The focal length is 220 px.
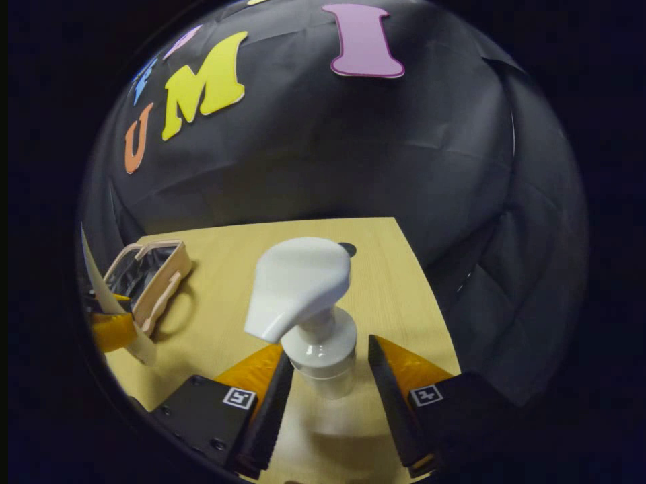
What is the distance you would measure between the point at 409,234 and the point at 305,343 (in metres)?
0.528

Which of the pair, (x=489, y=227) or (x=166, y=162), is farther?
(x=489, y=227)

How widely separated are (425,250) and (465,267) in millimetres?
218

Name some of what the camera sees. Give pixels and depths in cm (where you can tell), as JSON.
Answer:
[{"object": "wooden table", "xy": [223, 269], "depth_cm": 41.4}, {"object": "suitcase", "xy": [153, 279], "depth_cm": 28.7}, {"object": "white pump bottle", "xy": [311, 316]}, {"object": "tube", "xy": [102, 289]}]

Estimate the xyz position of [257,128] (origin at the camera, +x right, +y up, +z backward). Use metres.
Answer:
(-0.154, 0.298, -0.406)

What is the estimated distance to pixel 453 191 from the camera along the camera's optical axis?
18.35 inches

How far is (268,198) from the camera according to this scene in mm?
531

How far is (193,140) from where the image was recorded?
437 millimetres

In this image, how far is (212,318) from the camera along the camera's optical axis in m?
0.302

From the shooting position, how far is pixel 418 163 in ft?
1.418

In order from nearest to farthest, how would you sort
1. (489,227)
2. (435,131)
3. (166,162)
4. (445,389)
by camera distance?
(445,389) → (435,131) → (166,162) → (489,227)

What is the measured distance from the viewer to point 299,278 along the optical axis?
7.7 cm

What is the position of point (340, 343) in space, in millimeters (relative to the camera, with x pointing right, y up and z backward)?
(10, -67, -110)

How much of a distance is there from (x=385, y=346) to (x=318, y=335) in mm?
51

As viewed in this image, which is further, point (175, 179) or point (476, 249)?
point (476, 249)

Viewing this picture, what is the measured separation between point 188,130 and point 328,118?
38.9 cm

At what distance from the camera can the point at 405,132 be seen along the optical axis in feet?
1.275

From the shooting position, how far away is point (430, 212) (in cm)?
51.2
